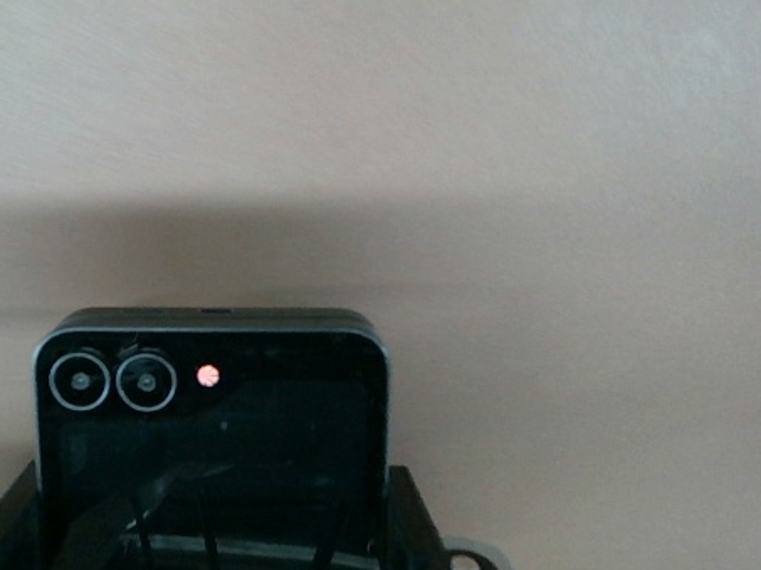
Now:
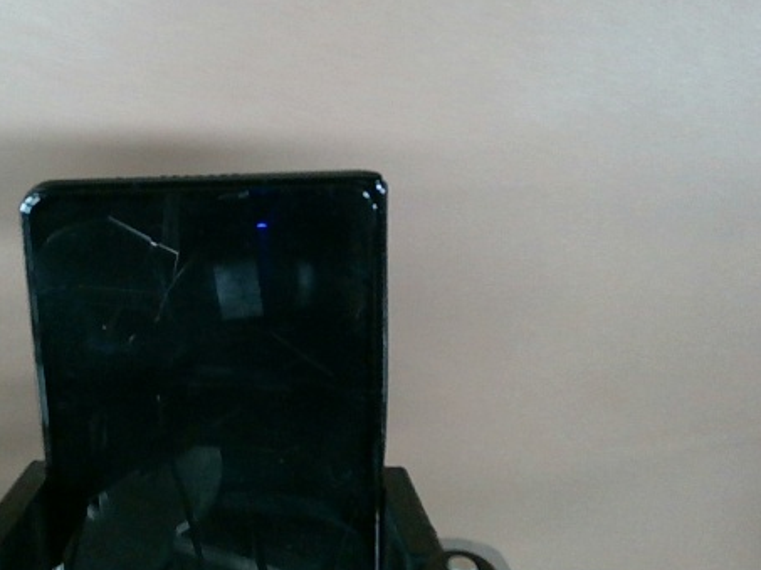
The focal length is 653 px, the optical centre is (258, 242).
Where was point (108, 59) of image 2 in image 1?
out of view
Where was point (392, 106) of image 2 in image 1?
out of view
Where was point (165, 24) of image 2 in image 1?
out of view
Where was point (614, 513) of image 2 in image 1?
[715, 529]
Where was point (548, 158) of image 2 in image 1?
[549, 42]
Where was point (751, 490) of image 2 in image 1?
out of view
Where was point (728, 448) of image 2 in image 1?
out of view
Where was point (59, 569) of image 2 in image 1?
moved
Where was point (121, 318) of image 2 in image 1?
moved
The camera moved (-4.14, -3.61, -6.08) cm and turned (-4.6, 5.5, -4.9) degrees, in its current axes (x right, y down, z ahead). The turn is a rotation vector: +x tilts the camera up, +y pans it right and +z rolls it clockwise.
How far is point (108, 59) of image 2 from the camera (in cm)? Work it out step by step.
Match in image 1: out of view, so can't triangulate
Depth: about 20.7 cm
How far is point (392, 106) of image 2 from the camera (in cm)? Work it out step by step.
Match in image 1: out of view, so can't triangulate
Depth: about 23.7 cm
